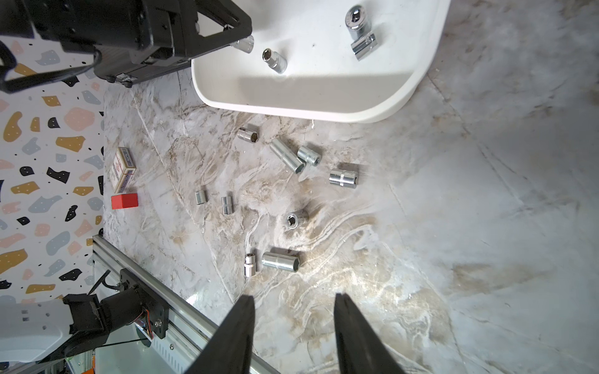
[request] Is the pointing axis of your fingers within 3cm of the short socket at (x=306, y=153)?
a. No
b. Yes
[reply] b
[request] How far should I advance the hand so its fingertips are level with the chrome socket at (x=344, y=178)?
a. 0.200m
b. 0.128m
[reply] b
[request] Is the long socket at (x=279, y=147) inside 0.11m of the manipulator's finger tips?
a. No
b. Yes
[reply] a
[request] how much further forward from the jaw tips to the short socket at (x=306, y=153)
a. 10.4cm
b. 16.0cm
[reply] b
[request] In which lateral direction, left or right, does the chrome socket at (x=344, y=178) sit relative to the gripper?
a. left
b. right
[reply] b
